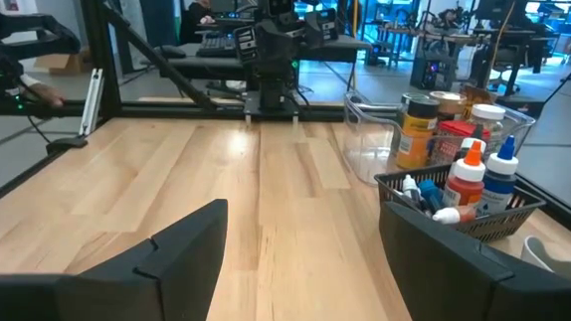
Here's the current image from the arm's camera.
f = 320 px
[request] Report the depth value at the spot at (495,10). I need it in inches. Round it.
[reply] Its depth is about 154in.
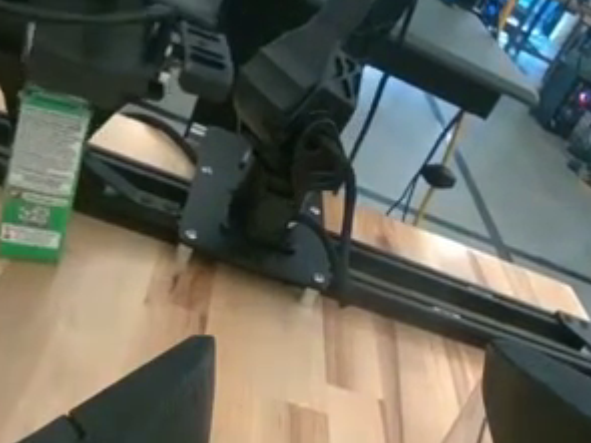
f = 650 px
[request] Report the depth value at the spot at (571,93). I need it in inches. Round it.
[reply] Its depth is about 191in.
